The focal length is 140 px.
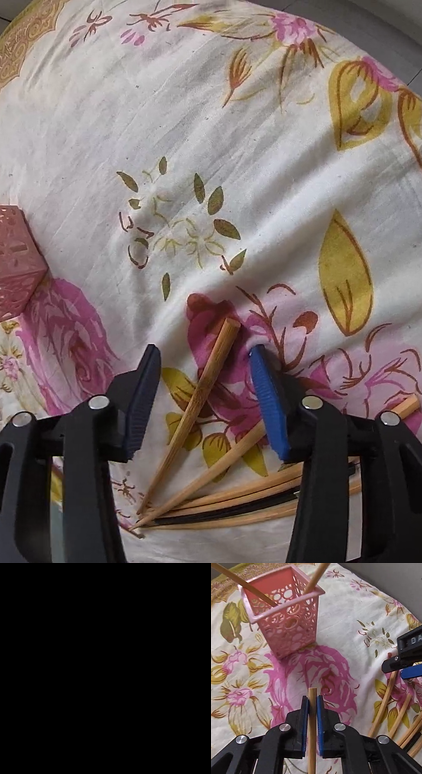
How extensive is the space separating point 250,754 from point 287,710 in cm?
11.9

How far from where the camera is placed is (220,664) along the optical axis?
0.649 feet

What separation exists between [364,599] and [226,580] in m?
0.368

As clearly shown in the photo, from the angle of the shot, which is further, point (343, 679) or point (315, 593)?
point (343, 679)

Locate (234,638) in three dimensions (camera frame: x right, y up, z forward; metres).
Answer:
(-0.147, 0.053, 0.216)

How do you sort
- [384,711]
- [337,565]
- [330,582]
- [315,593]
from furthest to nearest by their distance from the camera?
[337,565] > [330,582] > [384,711] > [315,593]

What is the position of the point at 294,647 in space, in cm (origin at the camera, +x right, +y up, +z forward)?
(-3.1, 3.0, 20.1)

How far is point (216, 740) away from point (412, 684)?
1.067 ft

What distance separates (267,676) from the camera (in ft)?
0.644

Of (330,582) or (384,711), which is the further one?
(330,582)

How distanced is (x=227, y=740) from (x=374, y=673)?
0.799 feet

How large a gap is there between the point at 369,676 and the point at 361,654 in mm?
37

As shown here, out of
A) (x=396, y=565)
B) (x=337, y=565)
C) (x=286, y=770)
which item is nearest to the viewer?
(x=286, y=770)

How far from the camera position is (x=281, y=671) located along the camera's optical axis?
0.656 feet

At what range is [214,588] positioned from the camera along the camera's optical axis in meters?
0.263

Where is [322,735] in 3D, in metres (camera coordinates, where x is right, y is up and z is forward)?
(0.003, -0.038, 0.073)

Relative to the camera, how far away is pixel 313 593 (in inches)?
4.81

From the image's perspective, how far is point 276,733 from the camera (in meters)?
0.071

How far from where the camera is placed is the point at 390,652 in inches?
8.06

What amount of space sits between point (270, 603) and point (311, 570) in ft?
0.713

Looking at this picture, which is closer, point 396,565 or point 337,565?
point 337,565

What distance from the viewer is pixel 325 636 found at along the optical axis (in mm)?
223

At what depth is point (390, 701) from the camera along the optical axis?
7.25 inches
